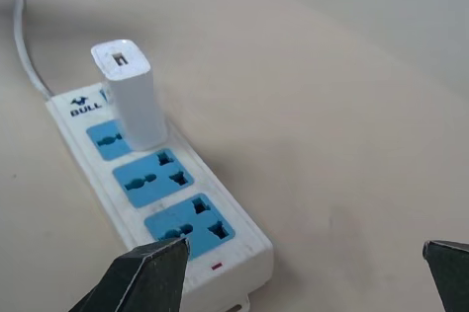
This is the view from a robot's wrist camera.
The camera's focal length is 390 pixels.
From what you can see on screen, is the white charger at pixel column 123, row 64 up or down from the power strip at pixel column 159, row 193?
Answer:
up
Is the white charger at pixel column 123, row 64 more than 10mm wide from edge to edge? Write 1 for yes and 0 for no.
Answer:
1
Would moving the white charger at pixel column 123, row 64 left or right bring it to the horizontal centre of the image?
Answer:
right
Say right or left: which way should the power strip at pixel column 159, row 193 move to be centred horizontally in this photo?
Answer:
right
